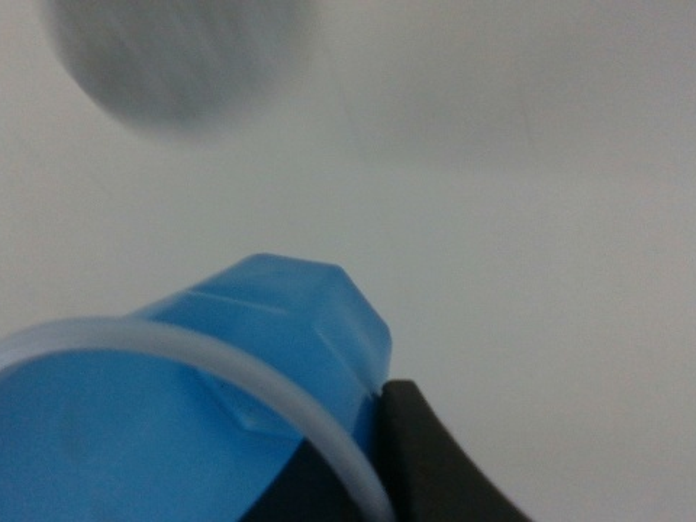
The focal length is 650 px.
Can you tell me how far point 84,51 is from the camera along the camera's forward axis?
0.233 m

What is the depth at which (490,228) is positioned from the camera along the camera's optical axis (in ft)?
0.739

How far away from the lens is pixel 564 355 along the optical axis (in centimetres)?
22.8

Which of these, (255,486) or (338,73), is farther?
(338,73)

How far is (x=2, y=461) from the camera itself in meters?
0.143

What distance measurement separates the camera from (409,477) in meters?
0.085

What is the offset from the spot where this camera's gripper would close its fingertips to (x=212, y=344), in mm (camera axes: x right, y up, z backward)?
(-34, 14, -28)

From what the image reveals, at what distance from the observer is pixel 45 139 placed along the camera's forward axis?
0.244 m

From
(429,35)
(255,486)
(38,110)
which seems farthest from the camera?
(38,110)

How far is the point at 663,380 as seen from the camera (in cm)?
22.3

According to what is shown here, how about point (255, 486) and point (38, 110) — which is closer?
point (255, 486)

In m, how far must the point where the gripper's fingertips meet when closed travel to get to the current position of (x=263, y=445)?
0.040

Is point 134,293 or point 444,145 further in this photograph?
point 134,293

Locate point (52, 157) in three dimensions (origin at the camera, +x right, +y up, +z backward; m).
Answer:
(-0.111, 0.039, -0.244)

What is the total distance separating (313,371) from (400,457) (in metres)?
0.067

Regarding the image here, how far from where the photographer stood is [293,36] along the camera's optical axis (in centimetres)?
22.3

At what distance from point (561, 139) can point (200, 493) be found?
0.156 meters

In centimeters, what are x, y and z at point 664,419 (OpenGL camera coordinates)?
(10.6, -5.3, -22.5)

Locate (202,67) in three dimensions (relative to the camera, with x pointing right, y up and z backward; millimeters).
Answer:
(-51, 68, -228)

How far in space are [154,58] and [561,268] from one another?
0.159 meters

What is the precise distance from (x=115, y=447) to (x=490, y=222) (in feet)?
0.460

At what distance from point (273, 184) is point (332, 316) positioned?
0.052 m

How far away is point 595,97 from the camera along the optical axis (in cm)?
21.4

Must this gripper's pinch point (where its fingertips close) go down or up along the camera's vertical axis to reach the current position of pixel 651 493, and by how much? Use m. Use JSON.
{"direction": "down", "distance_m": 0.047}

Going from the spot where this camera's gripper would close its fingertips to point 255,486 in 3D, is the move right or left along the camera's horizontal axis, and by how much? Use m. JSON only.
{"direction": "left", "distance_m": 0.023}

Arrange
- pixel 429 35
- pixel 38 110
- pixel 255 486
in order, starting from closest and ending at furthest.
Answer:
1. pixel 255 486
2. pixel 429 35
3. pixel 38 110
